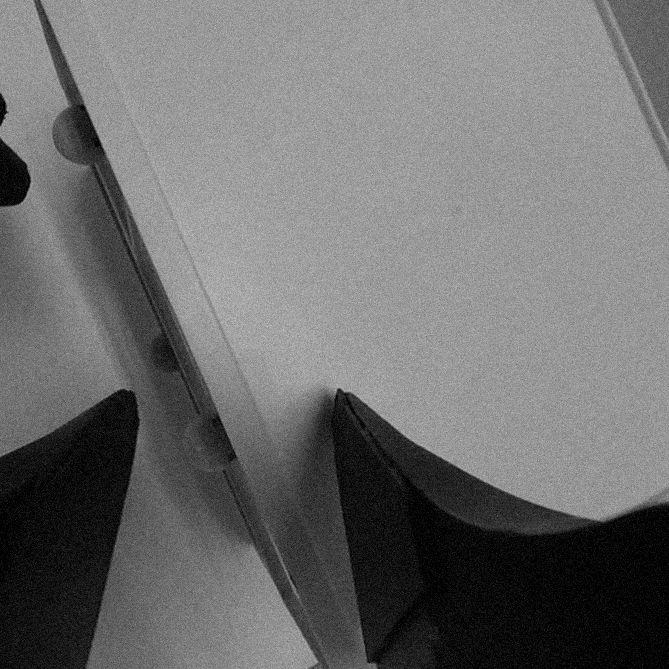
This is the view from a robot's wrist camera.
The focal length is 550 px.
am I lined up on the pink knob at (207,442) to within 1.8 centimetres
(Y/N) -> N
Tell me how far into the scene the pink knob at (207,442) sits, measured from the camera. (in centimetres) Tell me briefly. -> From the lens, the pink knob at (207,442) is about 17.4 centimetres away.
